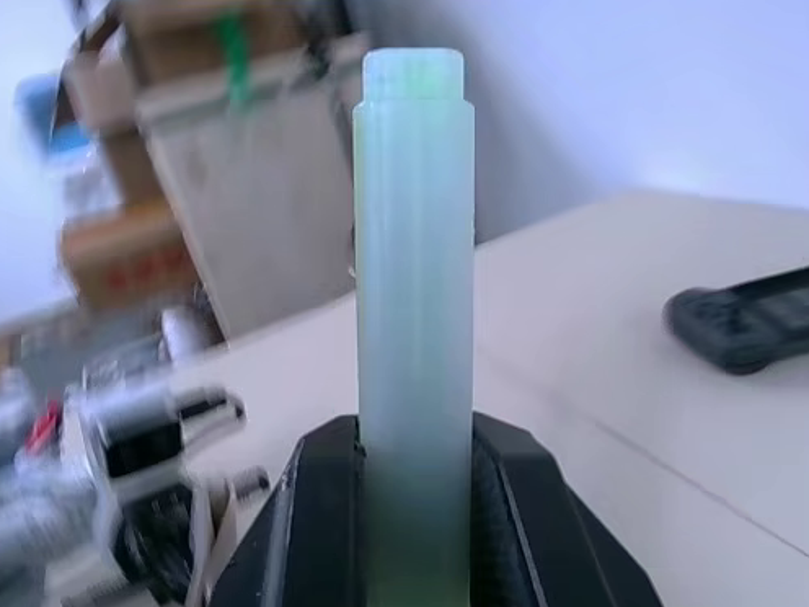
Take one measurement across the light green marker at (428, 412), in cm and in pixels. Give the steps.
True size ≈ 1.4 cm
Endpoints: (359, 414), (470, 412)
Size in pixels = √((470 - 359)² + (414 - 412)²) = 111 px
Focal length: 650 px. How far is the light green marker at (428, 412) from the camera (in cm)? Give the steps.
Distance = focal length × true size / size in pixels = 650 × 1.4 / 111 = 8.2 cm
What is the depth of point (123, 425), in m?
0.357
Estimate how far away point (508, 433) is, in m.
0.086
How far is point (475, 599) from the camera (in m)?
0.082
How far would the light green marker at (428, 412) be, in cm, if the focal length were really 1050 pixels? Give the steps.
Distance = focal length × true size / size in pixels = 1050 × 1.4 / 111 = 13.2 cm
